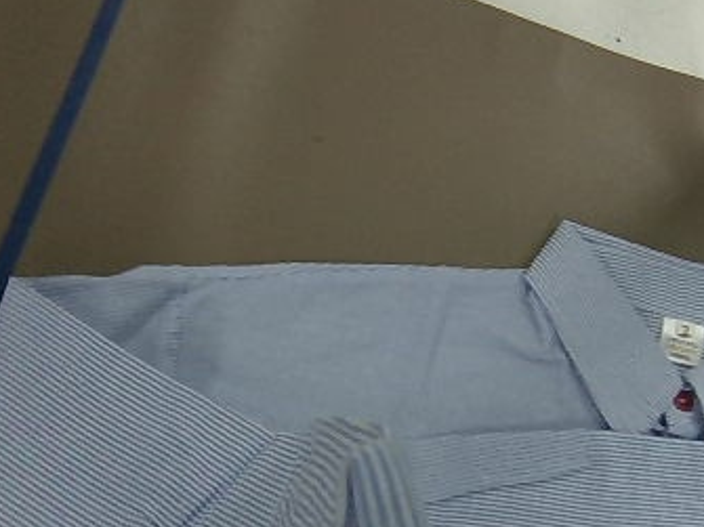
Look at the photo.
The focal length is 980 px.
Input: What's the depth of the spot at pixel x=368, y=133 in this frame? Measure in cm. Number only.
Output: 53.3
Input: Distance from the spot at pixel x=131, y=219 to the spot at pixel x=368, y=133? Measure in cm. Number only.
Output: 13.2
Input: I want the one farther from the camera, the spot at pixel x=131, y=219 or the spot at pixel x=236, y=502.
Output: spot at pixel x=131, y=219
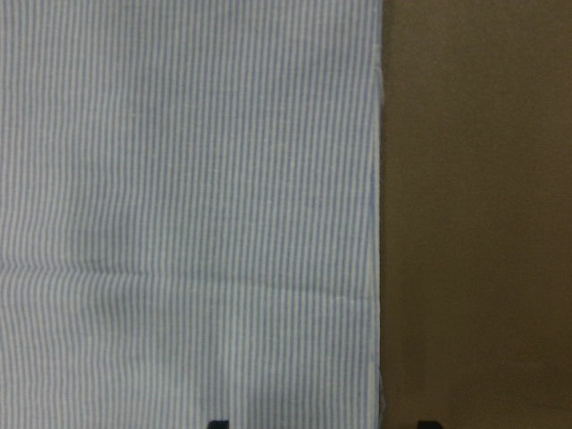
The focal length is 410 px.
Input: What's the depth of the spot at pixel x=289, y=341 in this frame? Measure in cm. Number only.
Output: 15.6
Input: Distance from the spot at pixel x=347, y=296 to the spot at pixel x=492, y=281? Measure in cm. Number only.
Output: 5.4
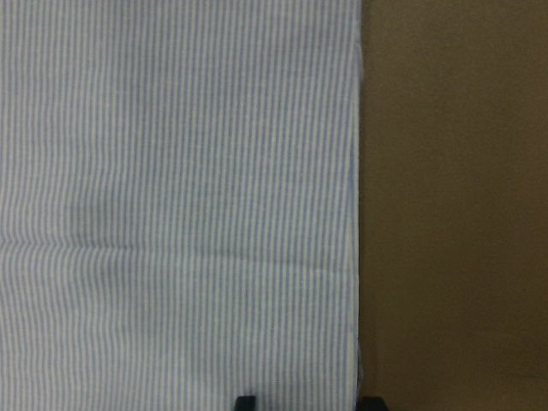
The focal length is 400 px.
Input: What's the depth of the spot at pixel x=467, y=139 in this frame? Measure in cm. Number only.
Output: 14.8
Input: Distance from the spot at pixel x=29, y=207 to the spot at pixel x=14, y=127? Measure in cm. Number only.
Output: 3.2
